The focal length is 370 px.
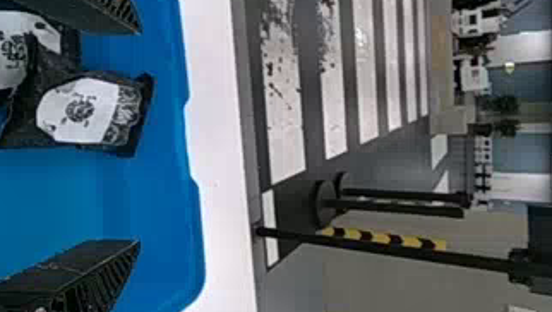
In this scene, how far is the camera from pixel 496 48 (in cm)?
956.4

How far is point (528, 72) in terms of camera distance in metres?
9.766

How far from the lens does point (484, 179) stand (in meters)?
10.655

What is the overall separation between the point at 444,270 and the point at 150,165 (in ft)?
7.378

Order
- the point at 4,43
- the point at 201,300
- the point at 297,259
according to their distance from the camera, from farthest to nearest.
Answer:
the point at 297,259 → the point at 201,300 → the point at 4,43

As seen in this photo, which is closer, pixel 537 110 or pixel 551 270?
pixel 551 270

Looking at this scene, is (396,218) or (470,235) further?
(396,218)

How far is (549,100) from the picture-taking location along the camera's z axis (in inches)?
380.03

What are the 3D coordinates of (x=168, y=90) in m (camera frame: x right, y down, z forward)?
(-0.103, -0.064, 0.355)

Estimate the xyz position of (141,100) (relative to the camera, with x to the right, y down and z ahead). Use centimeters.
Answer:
(-12.8, -5.3, 35.0)

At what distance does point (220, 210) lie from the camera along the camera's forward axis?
0.524 meters

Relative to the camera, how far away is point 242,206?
22.33 inches

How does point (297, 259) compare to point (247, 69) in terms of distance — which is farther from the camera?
point (297, 259)

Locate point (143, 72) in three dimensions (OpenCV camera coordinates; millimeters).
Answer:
(-130, -82, 358)

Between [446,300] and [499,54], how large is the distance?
952.2 cm

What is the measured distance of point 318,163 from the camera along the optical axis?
100.97 inches

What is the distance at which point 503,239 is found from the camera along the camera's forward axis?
2234mm

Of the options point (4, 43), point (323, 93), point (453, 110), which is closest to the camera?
point (4, 43)

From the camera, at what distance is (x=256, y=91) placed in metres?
1.905

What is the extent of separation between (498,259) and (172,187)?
1394 mm

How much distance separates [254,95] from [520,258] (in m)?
1.319

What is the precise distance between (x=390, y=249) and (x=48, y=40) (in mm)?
1523

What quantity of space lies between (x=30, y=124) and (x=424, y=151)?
6080 mm
